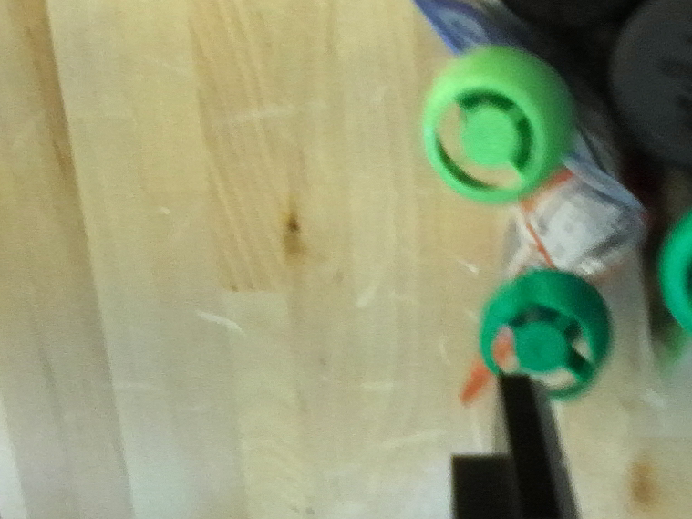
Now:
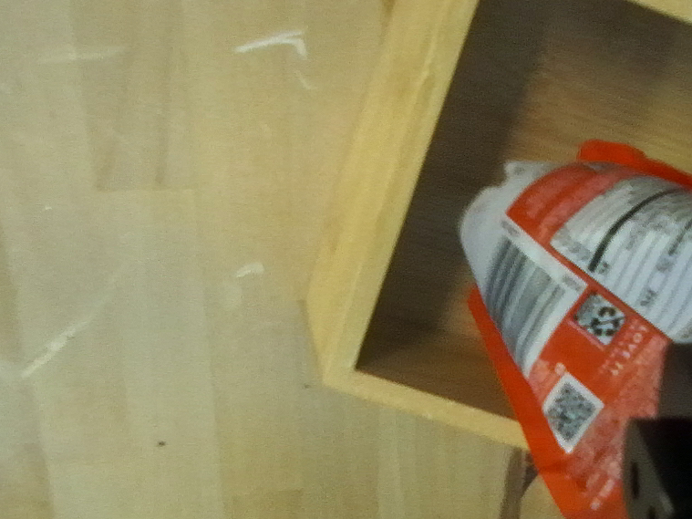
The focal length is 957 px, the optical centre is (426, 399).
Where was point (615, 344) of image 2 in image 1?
out of view
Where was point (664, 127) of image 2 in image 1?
out of view
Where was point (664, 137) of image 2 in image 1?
out of view
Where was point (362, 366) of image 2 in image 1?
out of view
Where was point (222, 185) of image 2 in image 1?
out of view
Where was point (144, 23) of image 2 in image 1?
out of view
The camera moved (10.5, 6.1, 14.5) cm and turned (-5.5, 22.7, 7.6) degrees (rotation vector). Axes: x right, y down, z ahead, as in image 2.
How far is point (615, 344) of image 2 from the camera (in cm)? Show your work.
Same point in image 1: out of view, so can't triangulate
Estimated depth ≈ 19.3 cm
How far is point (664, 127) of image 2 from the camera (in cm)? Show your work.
Same point in image 1: out of view, so can't triangulate
Estimated depth ≈ 30.1 cm
